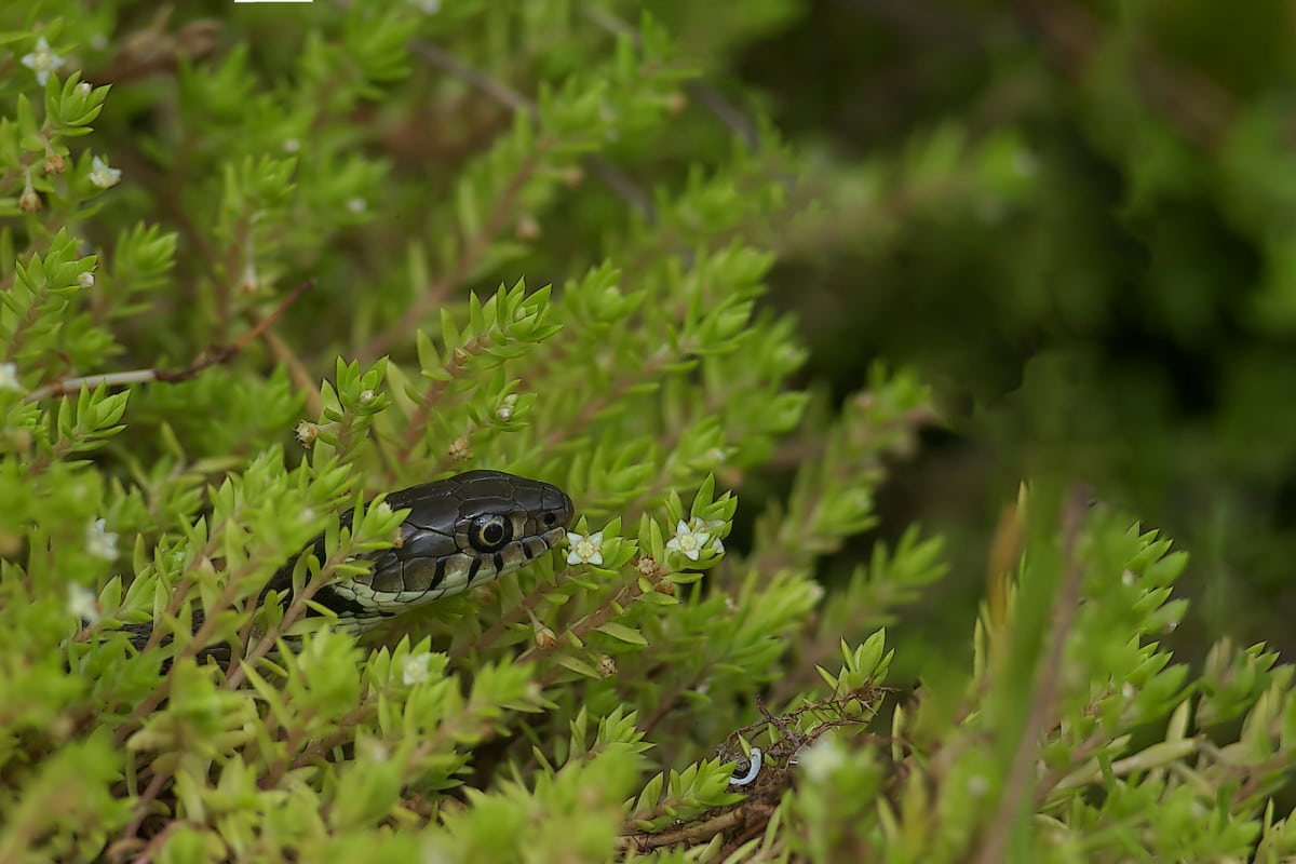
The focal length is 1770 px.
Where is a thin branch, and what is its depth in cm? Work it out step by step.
Pixel: (167, 375)
Edge pixels: (25, 401), (312, 284)
Apparent span = sqrt((312 - 25)**2 + (401 - 284)**2) = 310 px
True span ~ 4.7 cm
Depth = focal length * true span / apparent span = 1770 * 4.7 / 310 = 26.8 cm
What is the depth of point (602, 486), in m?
0.261
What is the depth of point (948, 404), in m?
0.322
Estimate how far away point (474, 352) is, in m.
0.246
